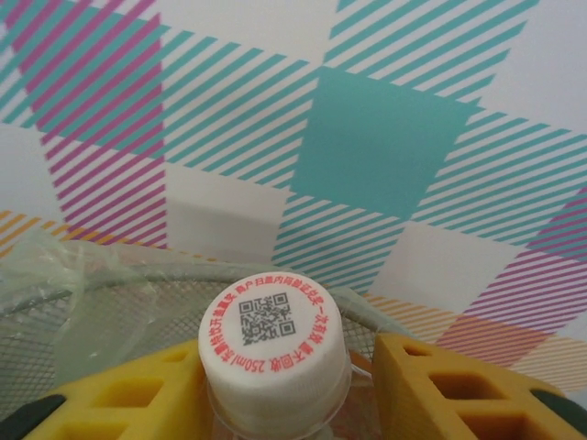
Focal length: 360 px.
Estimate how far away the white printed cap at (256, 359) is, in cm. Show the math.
Actual size ~ 2.8 cm
Endpoints: (205, 370), (343, 343)
Size in the image = sqrt((343 - 205)**2 + (370 - 343)**2) = 141 px
Depth = focal length * actual size / size in the image = 360 * 2.8 / 141 = 7.1 cm
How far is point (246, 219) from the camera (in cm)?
27.2
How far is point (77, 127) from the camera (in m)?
0.235
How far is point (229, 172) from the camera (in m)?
0.245
